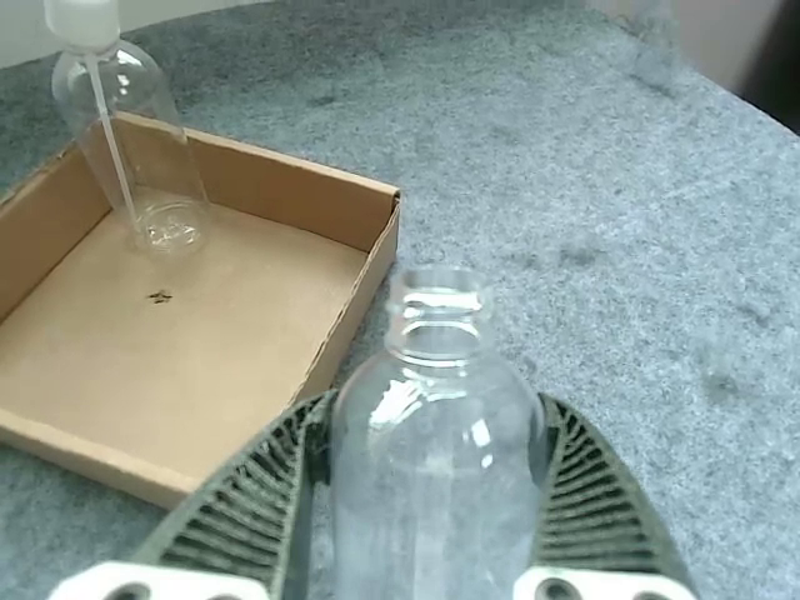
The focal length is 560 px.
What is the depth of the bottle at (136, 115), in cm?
21.7
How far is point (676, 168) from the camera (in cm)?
33.9
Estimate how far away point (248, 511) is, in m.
0.089
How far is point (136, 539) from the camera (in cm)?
20.1
